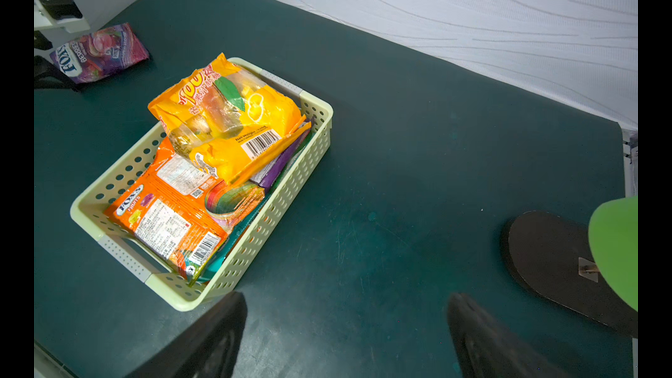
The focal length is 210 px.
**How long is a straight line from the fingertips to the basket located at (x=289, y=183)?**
~22.3 cm.

